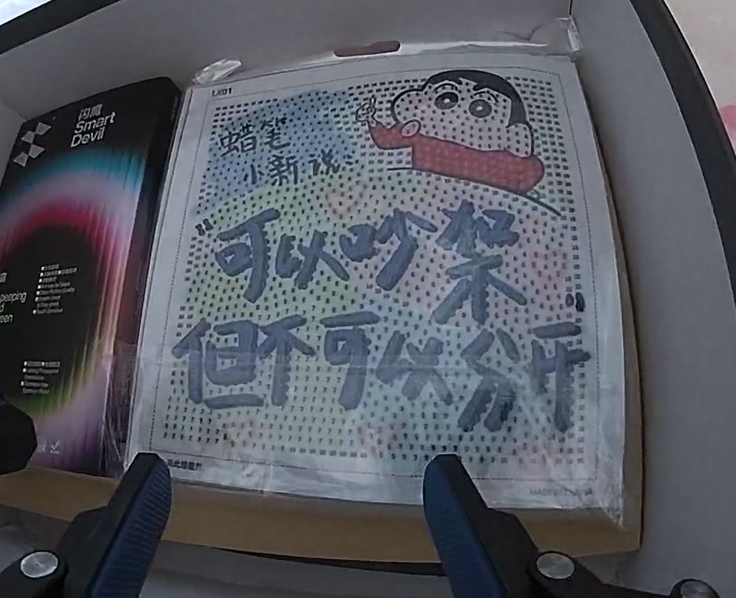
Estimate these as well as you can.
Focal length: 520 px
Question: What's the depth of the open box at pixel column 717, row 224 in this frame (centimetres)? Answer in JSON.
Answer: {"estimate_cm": 10.6}

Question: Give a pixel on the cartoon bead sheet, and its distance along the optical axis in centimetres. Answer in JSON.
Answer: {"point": [379, 274], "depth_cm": 17.2}

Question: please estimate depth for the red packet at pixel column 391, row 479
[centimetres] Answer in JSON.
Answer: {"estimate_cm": null}

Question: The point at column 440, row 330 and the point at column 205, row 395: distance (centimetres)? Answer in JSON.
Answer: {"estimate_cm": 8.2}

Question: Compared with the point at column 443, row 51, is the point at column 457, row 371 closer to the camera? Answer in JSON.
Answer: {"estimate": true}

